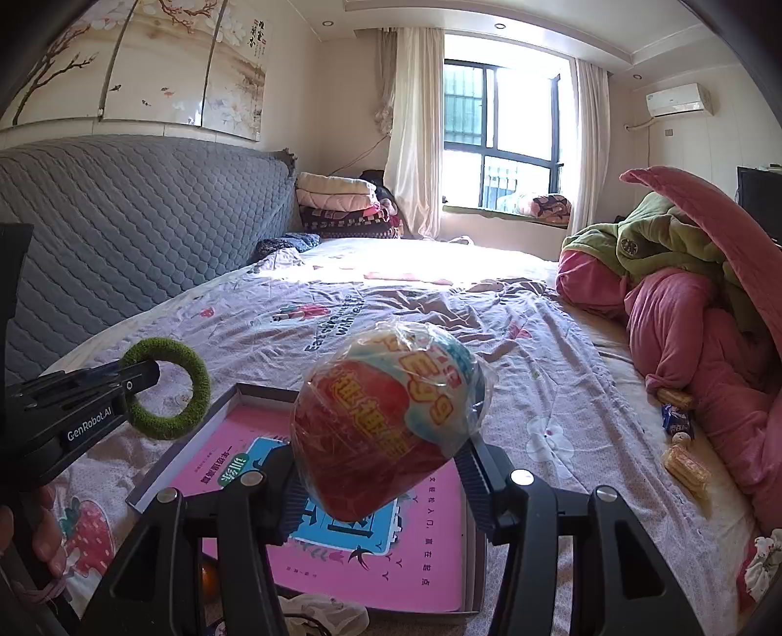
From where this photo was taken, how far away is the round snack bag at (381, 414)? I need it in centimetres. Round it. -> 8 centimetres
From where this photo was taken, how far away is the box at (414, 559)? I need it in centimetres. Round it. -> 19 centimetres
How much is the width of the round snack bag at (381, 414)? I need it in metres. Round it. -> 0.05 metres
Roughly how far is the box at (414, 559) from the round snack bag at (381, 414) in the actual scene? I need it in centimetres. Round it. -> 19 centimetres
